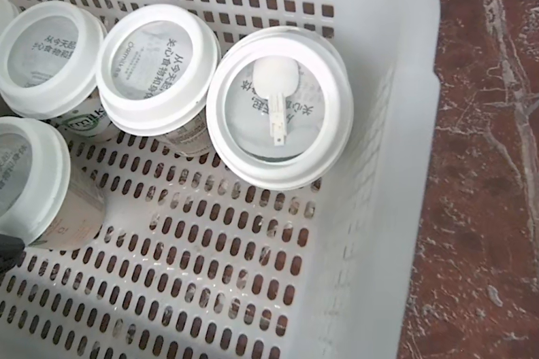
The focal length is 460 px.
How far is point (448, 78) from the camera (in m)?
0.291
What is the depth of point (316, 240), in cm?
26.9
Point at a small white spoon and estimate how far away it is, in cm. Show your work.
Position in the image: (273, 99)
Opposite edges: (276, 55), (276, 145)
Size in pixels = 145 - 55 = 90 px
Actual size ≈ 4.2 cm
Depth = focal length · actual size / size in pixels = 460 · 4.2 / 90 = 21.5 cm
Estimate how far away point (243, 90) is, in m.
0.233
